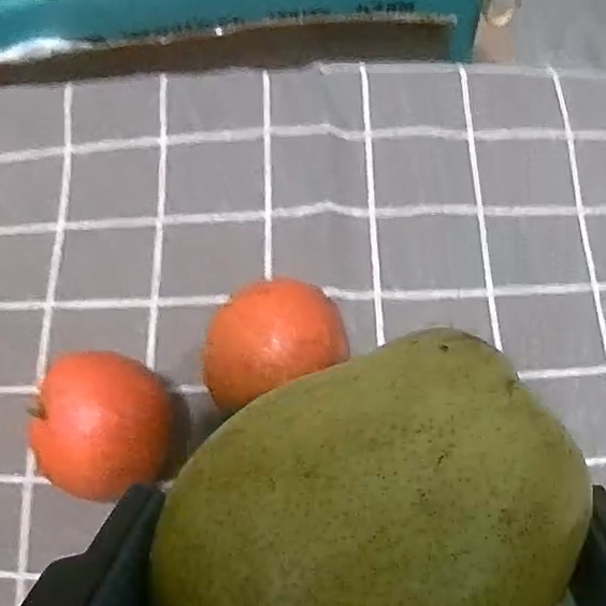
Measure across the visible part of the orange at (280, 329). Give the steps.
True size ≈ 4.2 cm
Edge pixels: (203, 366), (334, 304)
Apparent size = sqrt((334 - 203)^2 + (366 - 304)^2) = 145 px
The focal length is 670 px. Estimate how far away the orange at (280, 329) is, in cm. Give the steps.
Depth = focal length * true size / apparent size = 670 * 4.2 / 145 = 19.4 cm
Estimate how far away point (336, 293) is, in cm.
23.0
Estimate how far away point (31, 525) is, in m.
0.188
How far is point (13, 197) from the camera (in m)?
0.235
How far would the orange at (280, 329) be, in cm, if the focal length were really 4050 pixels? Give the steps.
Depth = focal length * true size / apparent size = 4050 * 4.2 / 145 = 117.3 cm
